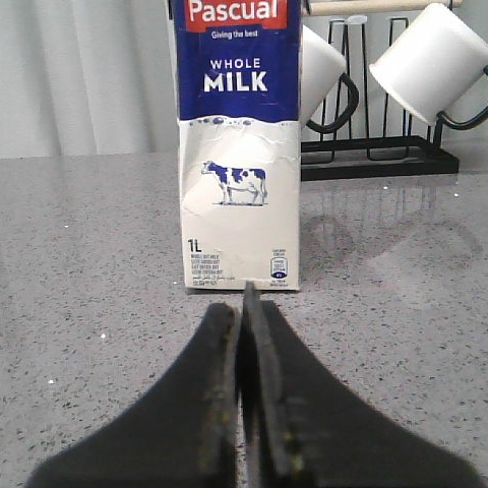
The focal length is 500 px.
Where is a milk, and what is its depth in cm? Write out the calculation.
Location: (236, 46)
Edges: (180, 144), (299, 144)
Apparent size = 299 − 180 = 119 px
True size ≈ 6.8 cm
Distance from the camera = focal length × true size / apparent size = 500 × 6.8 / 119 = 28.6 cm
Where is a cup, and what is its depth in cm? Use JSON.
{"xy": [437, 58], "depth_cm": 47.3}
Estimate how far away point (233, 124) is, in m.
0.28
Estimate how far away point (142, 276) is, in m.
0.35
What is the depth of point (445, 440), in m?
0.20
